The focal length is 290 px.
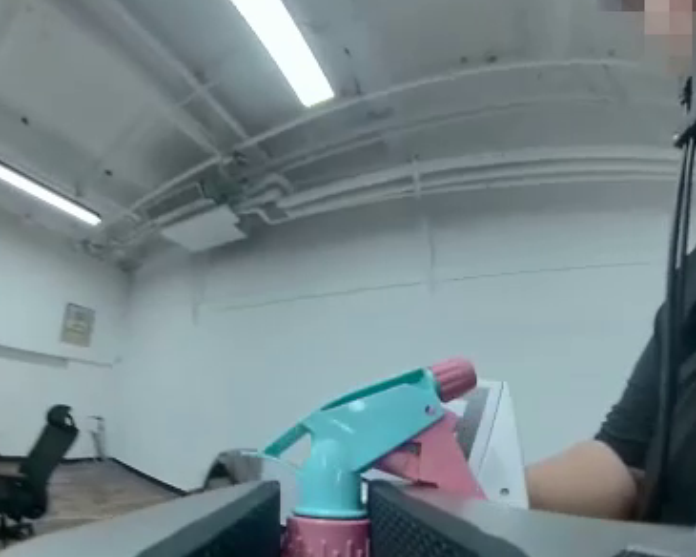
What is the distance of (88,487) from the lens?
2.092m

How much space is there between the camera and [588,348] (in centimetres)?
181.8

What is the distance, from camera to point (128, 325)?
3971 mm

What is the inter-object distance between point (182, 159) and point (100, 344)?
324.1cm

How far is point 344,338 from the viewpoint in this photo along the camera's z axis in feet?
8.394

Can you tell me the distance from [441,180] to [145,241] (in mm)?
4126

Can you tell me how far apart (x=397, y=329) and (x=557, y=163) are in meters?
1.838

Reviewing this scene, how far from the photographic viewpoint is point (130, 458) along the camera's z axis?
304.7cm

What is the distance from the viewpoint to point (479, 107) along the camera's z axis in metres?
2.281

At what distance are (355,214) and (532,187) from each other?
1.717 metres

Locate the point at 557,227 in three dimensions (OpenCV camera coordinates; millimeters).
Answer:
(1792, -483, 2226)

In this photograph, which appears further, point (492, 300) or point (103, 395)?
point (103, 395)

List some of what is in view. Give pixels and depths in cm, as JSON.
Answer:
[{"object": "pink trigger", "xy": [433, 460], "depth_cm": 9.8}]

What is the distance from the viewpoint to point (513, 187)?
249.1 centimetres

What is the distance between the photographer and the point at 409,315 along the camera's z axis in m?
2.426

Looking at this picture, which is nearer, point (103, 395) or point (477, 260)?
point (477, 260)

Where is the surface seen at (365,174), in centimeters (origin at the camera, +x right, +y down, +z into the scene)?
(14.5, -86.2, 237.3)

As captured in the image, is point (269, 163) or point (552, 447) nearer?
point (552, 447)
